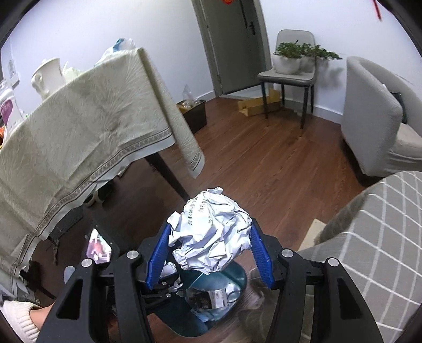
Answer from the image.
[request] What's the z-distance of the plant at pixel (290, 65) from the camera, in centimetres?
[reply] 89.6 centimetres from the camera.
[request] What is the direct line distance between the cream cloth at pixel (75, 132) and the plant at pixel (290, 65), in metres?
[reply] 1.265 metres
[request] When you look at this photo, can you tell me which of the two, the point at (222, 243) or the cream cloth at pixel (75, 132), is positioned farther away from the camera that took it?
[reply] Farther: the cream cloth at pixel (75, 132)
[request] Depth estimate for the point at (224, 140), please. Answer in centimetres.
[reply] Roughly 122.3 centimetres.
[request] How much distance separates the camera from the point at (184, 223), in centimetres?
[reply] Looks like 10.2 centimetres.
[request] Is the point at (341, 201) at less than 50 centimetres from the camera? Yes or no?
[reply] no
